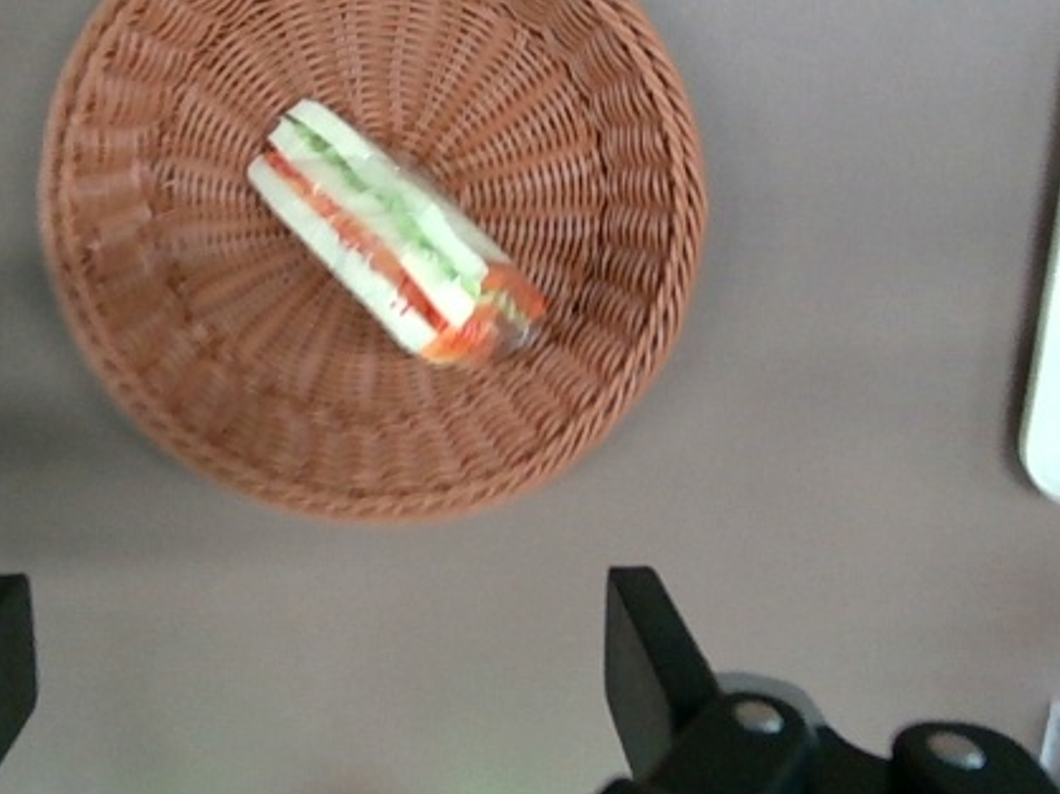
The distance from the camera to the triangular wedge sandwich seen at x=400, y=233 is 39 centimetres.
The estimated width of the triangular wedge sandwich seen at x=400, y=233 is 5 centimetres.
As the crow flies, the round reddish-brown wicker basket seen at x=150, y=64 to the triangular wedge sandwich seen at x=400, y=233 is 15 centimetres.
